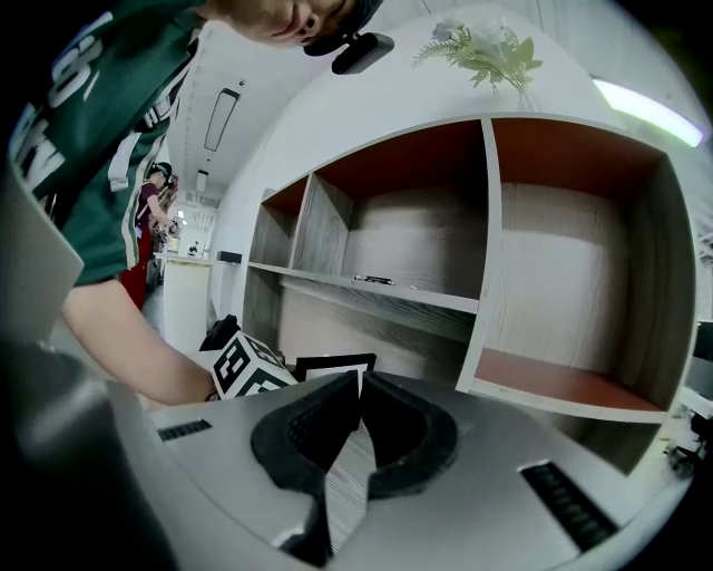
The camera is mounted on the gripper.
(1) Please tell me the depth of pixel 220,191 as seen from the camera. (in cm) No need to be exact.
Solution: That's 302 centimeters.
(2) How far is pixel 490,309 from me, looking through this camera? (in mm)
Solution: 114 millimeters from the camera.
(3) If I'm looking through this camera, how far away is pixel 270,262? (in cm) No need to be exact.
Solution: I'd estimate 56 centimeters.
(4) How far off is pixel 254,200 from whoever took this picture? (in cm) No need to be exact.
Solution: Around 104 centimeters.
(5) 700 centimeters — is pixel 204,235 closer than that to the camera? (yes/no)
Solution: Yes
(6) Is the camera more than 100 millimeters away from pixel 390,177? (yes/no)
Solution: Yes
